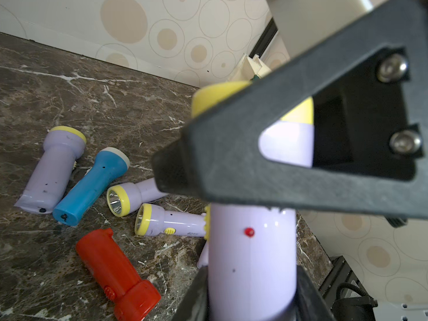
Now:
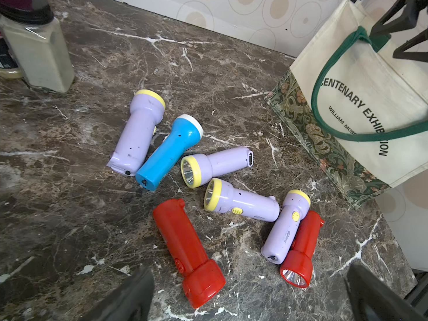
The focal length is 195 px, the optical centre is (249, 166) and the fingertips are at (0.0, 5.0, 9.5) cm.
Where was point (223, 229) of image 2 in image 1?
[157, 252]
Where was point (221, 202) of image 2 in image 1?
[152, 224]
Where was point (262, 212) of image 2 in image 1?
[195, 228]
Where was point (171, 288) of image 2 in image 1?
out of view
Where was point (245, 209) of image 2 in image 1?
[178, 228]
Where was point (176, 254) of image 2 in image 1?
[105, 281]
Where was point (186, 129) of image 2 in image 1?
[111, 160]
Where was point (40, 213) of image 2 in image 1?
out of view
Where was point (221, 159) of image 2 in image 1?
[150, 185]
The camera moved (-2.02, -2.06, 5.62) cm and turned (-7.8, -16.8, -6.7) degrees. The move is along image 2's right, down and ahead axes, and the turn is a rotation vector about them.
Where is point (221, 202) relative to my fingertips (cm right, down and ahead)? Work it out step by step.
Same point in image 1: (152, 224)
Lens distortion: small, but non-square pixels can throw off triangulation
Estimated depth ≈ 27.4 cm
Right of the camera ≈ -3.9 cm
Down from the camera ≈ 4.6 cm
Offset = (right, down, depth) − fingertips = (-3.9, 4.6, 27.4) − (0.0, 5.0, 9.5) = (-3.9, -0.4, 17.9) cm
Would closing now pinch that exact spot? no
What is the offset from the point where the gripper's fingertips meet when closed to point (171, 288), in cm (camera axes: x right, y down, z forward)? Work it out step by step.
Same point in image 1: out of view, so can't triangulate
Estimated depth ≈ 23.7 cm
Right of the camera ≈ -9.5 cm
Down from the camera ≈ 13.8 cm
Offset = (right, down, depth) − fingertips = (-9.5, 13.8, 23.7) − (0.0, 5.0, 9.5) = (-9.5, 8.8, 14.2) cm
Would closing now pinch that exact spot? no
